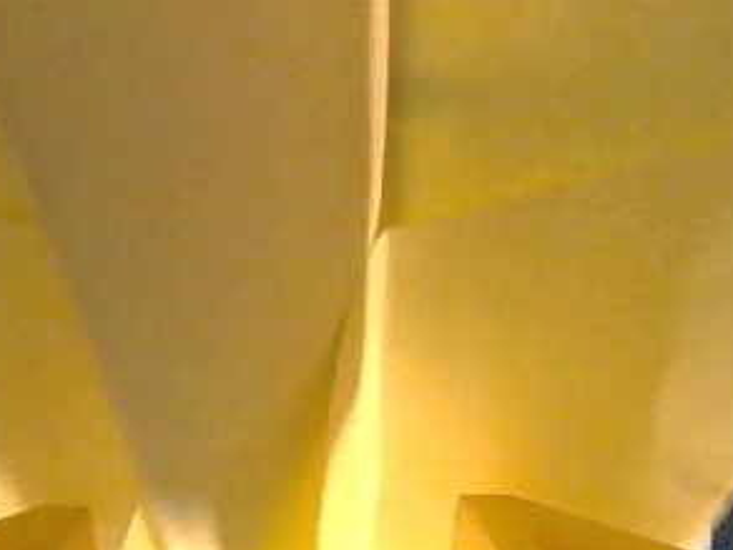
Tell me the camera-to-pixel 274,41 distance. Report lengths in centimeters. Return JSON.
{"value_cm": 9.1}
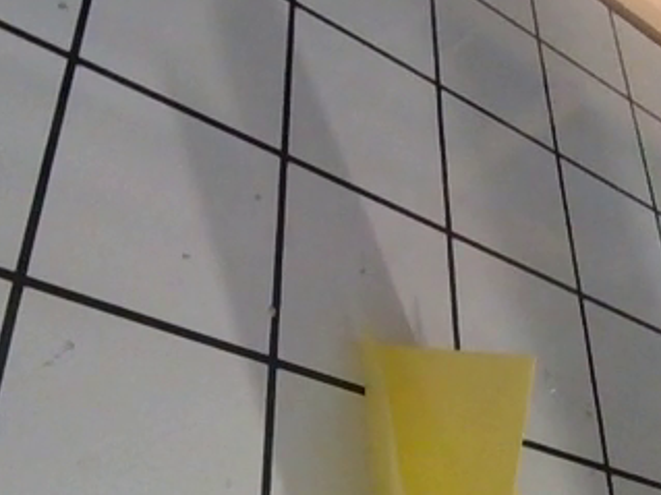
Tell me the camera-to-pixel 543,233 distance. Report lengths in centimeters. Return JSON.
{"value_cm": 46.9}
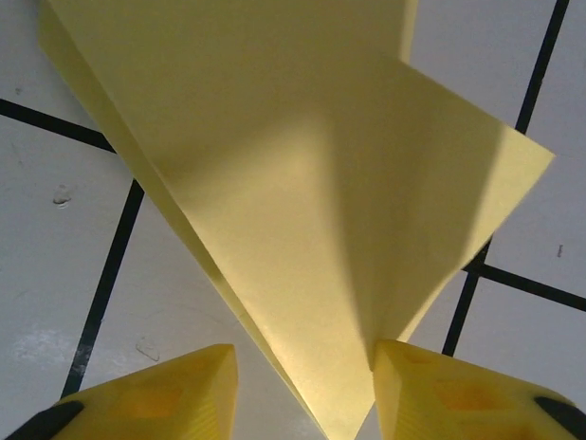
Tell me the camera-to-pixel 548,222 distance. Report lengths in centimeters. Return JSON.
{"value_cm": 11.3}
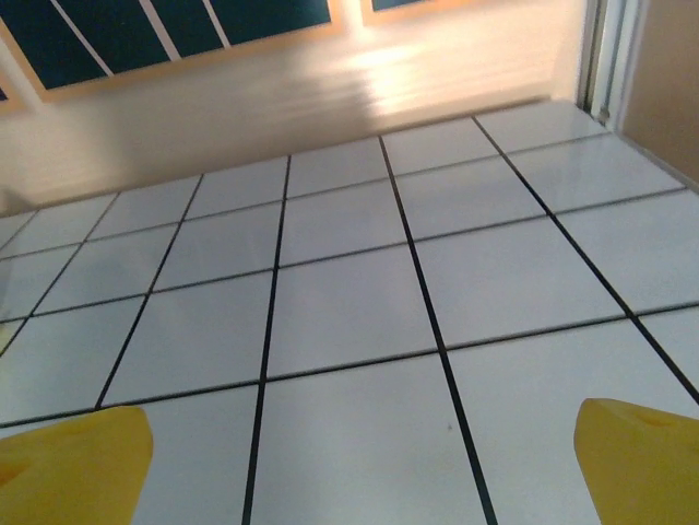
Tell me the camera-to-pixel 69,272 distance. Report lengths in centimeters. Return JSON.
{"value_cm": 37.1}
